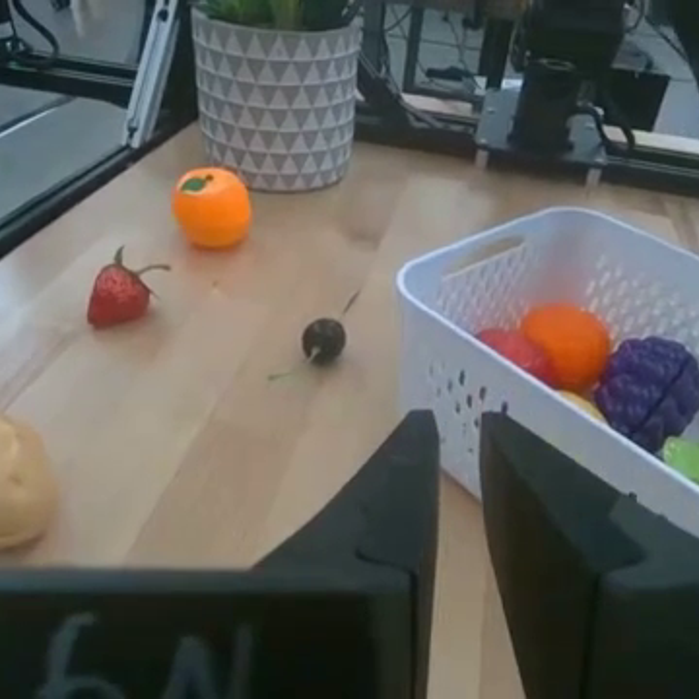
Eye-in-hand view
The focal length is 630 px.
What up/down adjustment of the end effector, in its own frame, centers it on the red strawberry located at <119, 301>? down 45 mm
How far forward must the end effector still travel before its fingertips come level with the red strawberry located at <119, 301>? roughly 243 mm
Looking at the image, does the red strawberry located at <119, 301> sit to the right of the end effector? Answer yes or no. no
